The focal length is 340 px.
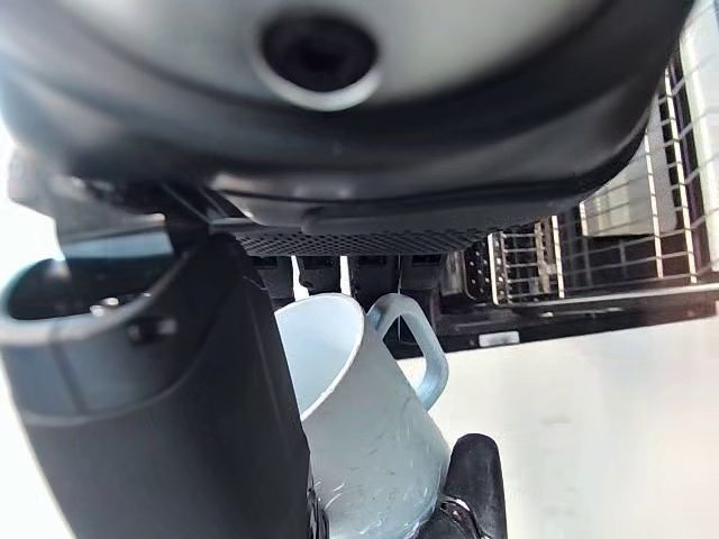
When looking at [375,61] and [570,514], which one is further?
[570,514]

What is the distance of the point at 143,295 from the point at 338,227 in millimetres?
34

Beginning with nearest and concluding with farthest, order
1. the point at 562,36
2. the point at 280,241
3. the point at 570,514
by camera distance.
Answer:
1. the point at 562,36
2. the point at 280,241
3. the point at 570,514

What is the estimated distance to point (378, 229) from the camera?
6.8 centimetres

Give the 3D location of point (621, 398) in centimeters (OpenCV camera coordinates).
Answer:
(34.2, 15.2, 44.2)

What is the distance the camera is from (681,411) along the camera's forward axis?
453 mm

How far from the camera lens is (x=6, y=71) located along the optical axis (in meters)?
0.039

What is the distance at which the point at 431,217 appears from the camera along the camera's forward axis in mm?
66

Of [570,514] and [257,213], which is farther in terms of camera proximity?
[570,514]

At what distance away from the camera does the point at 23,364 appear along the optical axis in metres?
0.044

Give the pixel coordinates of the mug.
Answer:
[366,394]

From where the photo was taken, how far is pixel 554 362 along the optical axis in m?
0.430

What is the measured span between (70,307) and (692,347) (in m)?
0.650

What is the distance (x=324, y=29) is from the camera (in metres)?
0.039

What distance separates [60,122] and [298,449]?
0.068 m

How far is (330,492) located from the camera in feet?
0.316

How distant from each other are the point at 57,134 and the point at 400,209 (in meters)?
0.051

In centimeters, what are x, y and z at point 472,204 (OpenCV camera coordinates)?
(2.1, -1.4, 6.3)
